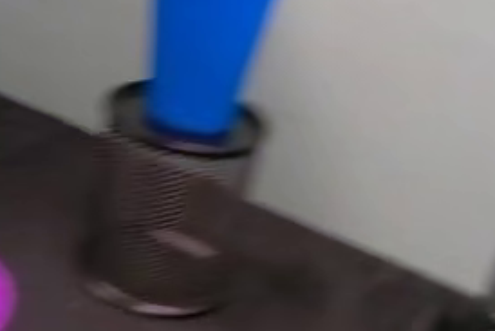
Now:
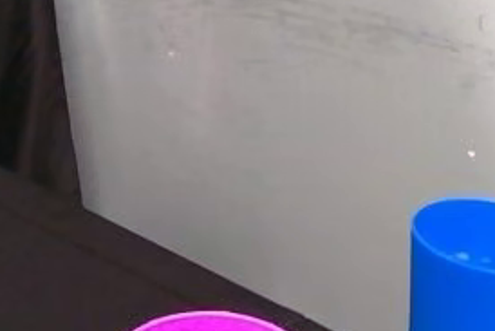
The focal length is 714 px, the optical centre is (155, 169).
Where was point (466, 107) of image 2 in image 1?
out of view
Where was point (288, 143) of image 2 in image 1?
[70, 8]
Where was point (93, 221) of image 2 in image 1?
out of view
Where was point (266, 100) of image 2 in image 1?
out of view
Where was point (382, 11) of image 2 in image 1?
out of view
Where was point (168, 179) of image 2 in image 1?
out of view
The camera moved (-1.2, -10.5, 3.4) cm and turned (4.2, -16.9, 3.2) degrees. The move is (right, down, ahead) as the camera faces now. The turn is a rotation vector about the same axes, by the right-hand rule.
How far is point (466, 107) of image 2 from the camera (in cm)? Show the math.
Match in image 1: out of view, so can't triangulate
Depth ≈ 69.8 cm
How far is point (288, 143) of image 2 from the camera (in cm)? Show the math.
Match in image 1: (70, 8)
Lens distortion: small
With the camera's turn undone = (70, 8) rotated by (-4.2, 16.9, -3.2) degrees = (275, 61)
Shift in y = 61 − 143 = -82 px
Pixels from centre = 61 − 169 = -108 px
Depth = (focal length × move down − pixels from centre × move ahead) ÷ shift = (714 × (-10.5) − (-108) × 3.4) ÷ (-82) = (-7497 − (-367.2)) ÷ (-82) = -7129.8 ÷ (-82) = 86.9 cm
